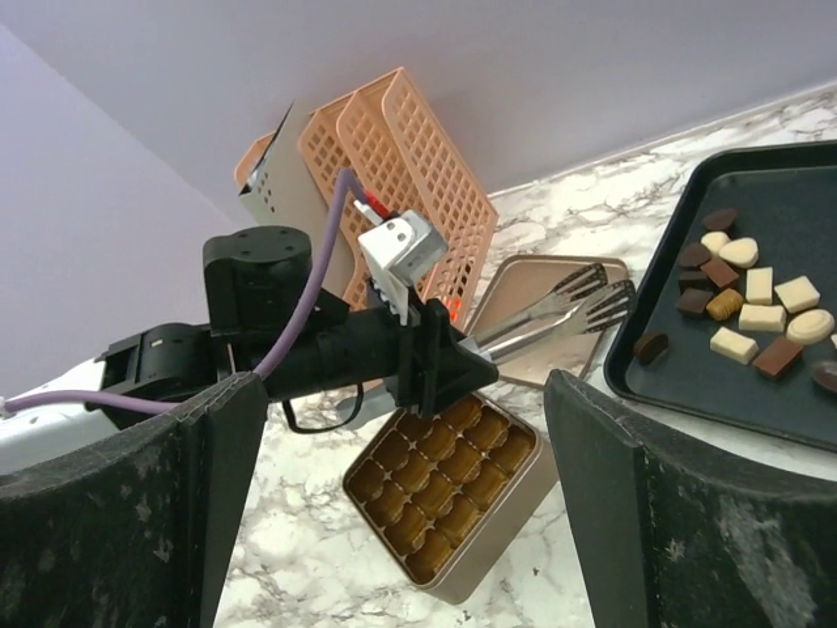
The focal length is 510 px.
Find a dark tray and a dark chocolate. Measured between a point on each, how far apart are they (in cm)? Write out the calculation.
Dark tray: at (780, 189), depth ≈ 56.1 cm
Dark chocolate: at (651, 343), depth ≈ 51.3 cm
Offset in the image plane ≈ 23.6 cm
Depth offset = 56.1 − 51.3 = 4.8 cm
Total distance = √(offset in the image plane² + depth offset²) = √(23.6² + 4.8²) = 24.1 cm
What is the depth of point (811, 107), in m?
0.60
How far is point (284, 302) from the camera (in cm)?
32.7
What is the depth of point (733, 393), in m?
0.46
